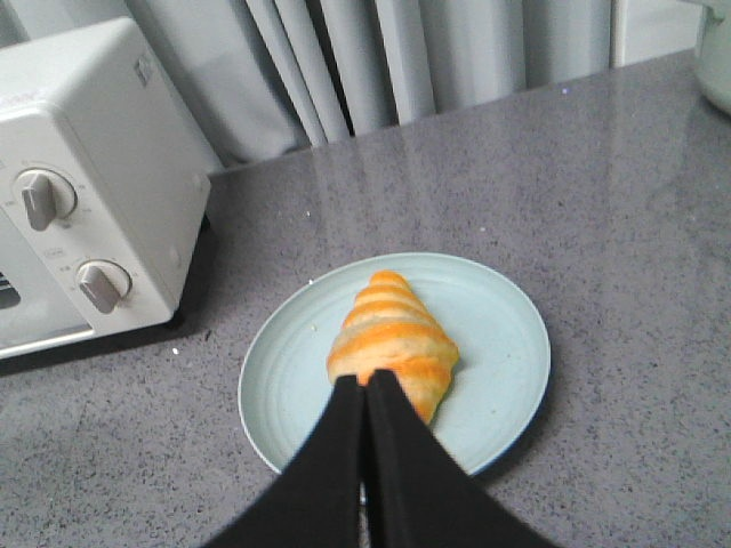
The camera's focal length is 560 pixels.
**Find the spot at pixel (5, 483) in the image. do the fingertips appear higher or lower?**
higher

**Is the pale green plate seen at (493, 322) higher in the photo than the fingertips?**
yes

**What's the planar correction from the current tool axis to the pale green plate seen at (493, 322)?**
right by 8.9 cm, down by 10.4 cm

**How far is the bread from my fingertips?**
22.1 cm

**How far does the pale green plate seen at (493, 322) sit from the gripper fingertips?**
28.2 cm

